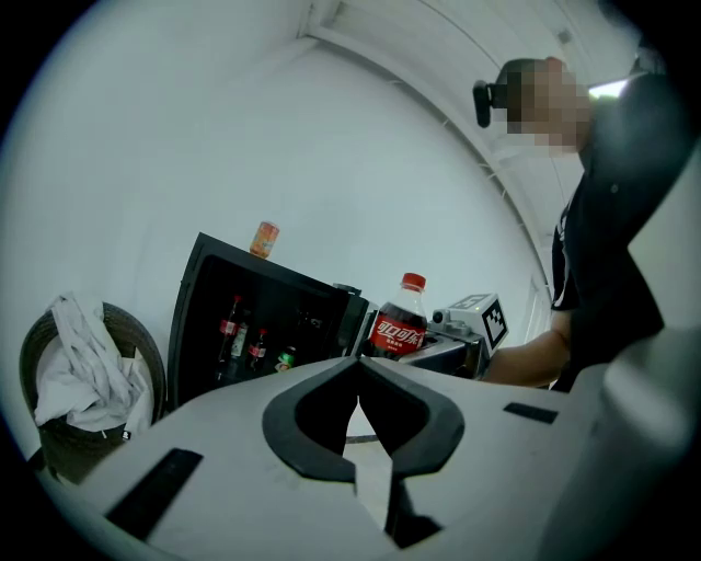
Not the pixel distance, the real one: how far is pixel (x=493, y=243) from pixel (x=491, y=259)?
A: 746 mm B: 1567 mm C: 355 mm D: 169 mm
D
Not the pixel distance, the real one: how far is pixel (x=481, y=308) from pixel (x=443, y=198)?
A: 1115 mm B: 573 mm
A
Not the pixel distance, the real one: how far is pixel (x=268, y=136) from pixel (x=461, y=245)?
A: 652 mm B: 1363 mm
B
